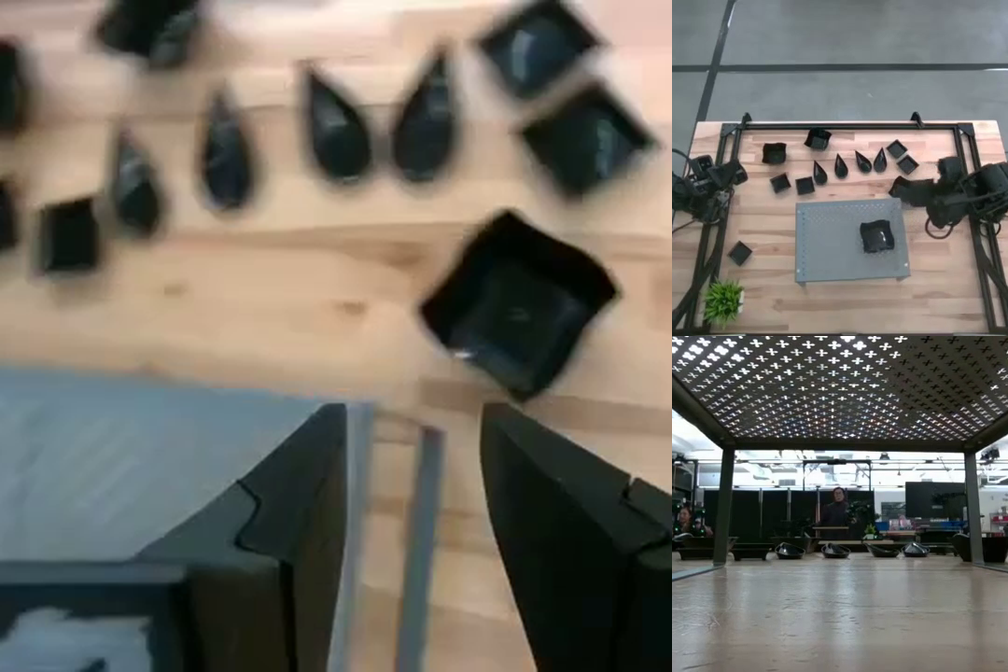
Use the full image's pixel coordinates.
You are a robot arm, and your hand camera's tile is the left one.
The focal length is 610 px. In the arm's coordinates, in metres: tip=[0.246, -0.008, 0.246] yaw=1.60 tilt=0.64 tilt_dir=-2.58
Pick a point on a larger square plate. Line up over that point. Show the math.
Larger square plate: pixel (520, 303)
Going straight down, the gripper lands at: (548, 439)
Error right in the picture ≈ -0.014 m
Error up in the picture ≈ 0.082 m
Picture right, in the arm's axes = (cos(yaw), sin(yaw)) = (cos(1.60), sin(1.60)) = (-0.029, 1.000)
Picture up, in the arm's axes = (-sin(yaw), cos(yaw)) = (-1.000, -0.029)
Move = error right · picture right + error up · picture up = -0.014 · (-0.029, 1.000) + 0.082 · (-1.000, -0.029) = (-0.082, -0.016) m
New position = tip + move = (0.246, -0.008) + (-0.082, -0.016) = (0.164, -0.024) m
Distance to move = √((-0.082)² + (-0.016)²) = 0.084 m
Already lined up (within 0.02 m)? 0.084 ≥ 0.02, so no
